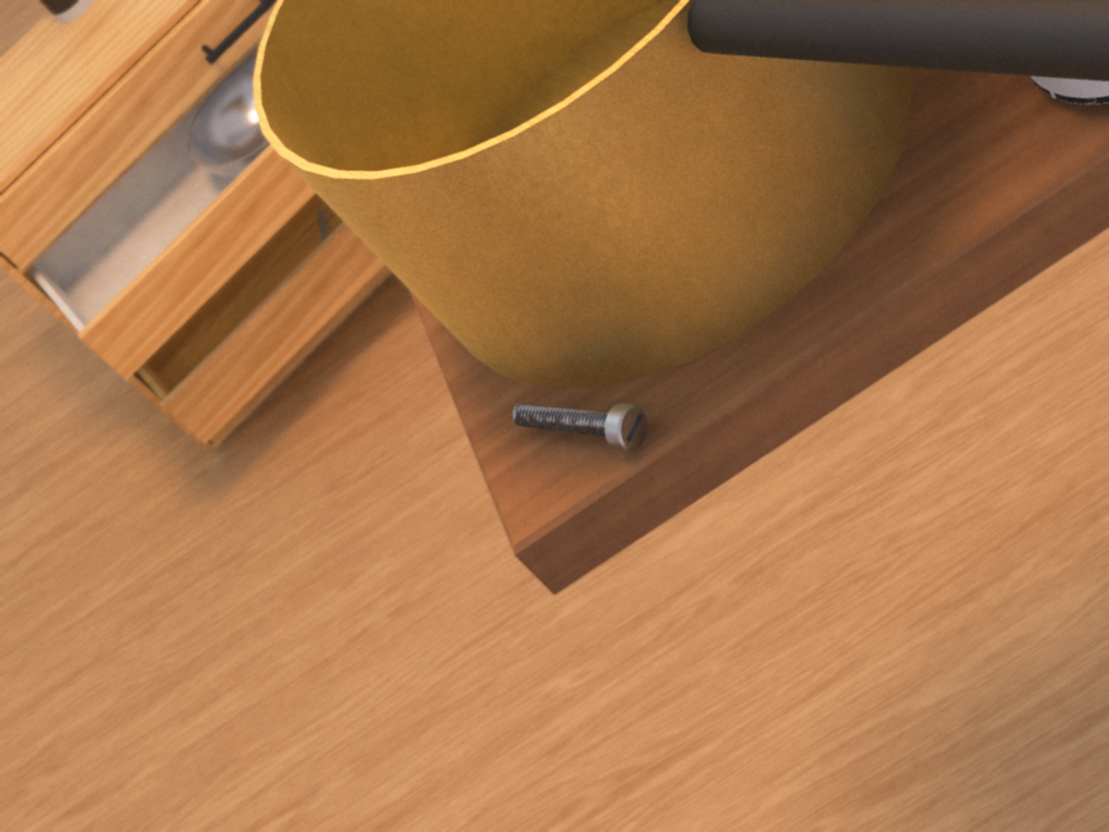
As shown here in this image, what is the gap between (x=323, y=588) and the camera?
2.144 meters

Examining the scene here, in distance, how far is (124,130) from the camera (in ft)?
7.061

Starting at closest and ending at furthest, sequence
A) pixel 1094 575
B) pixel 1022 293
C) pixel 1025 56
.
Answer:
1. pixel 1025 56
2. pixel 1094 575
3. pixel 1022 293

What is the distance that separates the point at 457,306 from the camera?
2.111 feet

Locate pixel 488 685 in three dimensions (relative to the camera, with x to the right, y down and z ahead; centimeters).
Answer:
(-6.6, 27.0, 192.8)

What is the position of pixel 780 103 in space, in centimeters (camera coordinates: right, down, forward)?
(7.0, -9.6, 59.2)

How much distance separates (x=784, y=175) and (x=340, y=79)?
0.189 metres

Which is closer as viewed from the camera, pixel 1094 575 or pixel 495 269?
pixel 495 269

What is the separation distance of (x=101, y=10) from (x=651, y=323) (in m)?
1.768

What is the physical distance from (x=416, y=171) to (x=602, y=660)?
4.367 ft

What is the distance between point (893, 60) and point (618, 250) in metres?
0.135

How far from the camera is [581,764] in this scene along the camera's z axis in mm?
1806

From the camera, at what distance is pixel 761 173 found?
599mm

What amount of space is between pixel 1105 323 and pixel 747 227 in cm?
126.6

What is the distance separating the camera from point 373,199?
0.599 metres

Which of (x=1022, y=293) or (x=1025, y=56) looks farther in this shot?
(x=1022, y=293)

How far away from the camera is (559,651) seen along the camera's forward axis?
74.99 inches

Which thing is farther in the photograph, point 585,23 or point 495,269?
point 585,23

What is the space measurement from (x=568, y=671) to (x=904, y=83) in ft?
4.221

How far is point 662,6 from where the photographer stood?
2.495 ft

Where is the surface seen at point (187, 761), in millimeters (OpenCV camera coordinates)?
(-400, 376, 2094)

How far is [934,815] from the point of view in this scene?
1.582 metres

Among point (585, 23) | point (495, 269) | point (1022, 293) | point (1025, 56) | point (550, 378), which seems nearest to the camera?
point (1025, 56)
